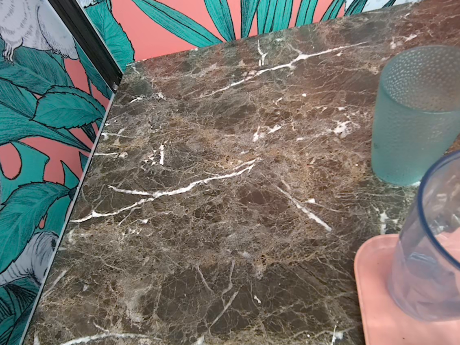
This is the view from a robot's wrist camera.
Input: Were the photo reflected across its vertical midline, where would the dimpled teal-grey tumbler end up, left or right?
Output: Left
Input: To slide the dimpled teal-grey tumbler away from the centre of the photo, which side of it should you push on, left or right?
Output: Left
